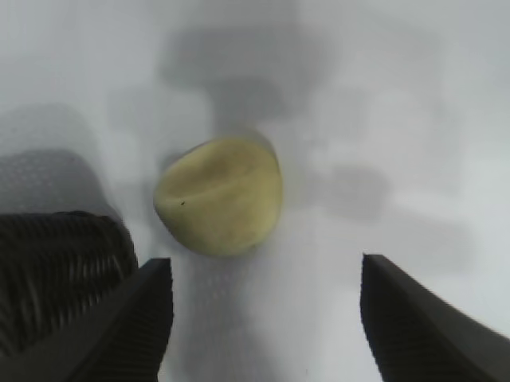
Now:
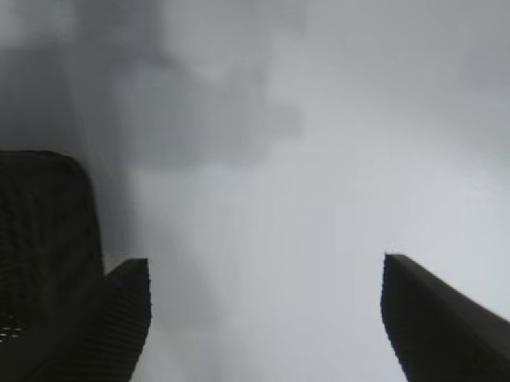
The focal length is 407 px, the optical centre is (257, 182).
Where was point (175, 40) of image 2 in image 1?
[216, 67]
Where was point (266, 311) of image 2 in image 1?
out of view
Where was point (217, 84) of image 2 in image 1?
[267, 112]
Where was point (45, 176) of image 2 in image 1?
[52, 239]
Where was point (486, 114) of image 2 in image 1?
out of view
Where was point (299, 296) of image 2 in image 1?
out of view
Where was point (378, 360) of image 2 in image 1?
out of view
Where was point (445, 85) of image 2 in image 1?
out of view
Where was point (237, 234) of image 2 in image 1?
[309, 312]
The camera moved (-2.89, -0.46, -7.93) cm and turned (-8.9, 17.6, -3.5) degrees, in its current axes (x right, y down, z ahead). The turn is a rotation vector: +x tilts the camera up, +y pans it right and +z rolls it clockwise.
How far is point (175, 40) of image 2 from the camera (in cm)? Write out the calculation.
Match in image 1: (216, 67)
Lens distortion: small
With the camera's turn undone = (216, 67) rotated by (8.9, -17.6, 3.5) degrees = (85, -26)
Parallax in x = 85 - 175 = -90 px
Pixels from centre = 85 - 257 = -172 px
Depth = (focal length * move right - pixels from centre * move ahead) / parallax = (407 * (-2.89) - (-172) * (-7.93)) / (-90) = (-1176.23 - 1363.96) / (-90) = -2540.19 / (-90) = 28.2 cm
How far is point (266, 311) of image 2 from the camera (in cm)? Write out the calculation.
Match in image 1: out of view, so can't triangulate
Estimated depth ~ 31.2 cm
